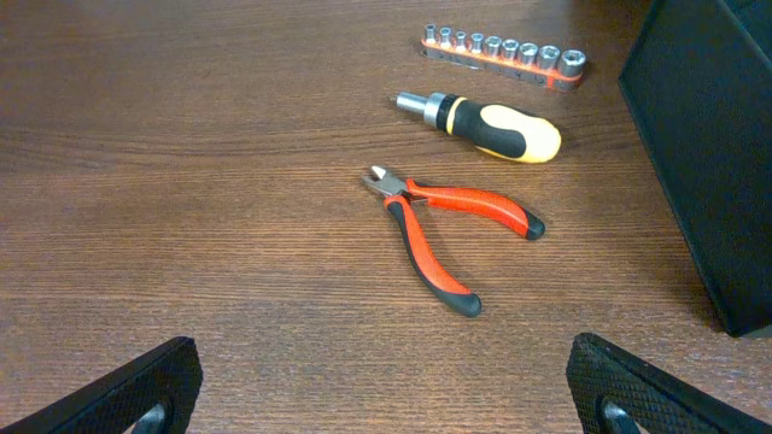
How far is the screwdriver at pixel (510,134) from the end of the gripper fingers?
17.1 cm.
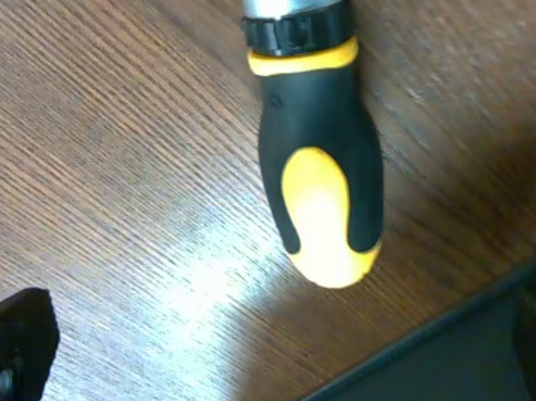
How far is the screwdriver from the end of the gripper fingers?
3.3 cm.
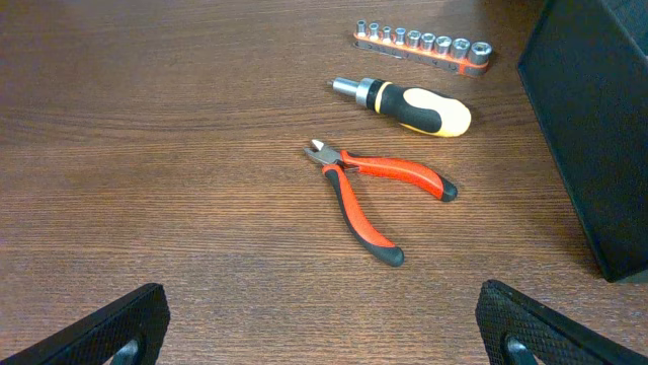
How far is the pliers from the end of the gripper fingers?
14.3 cm.
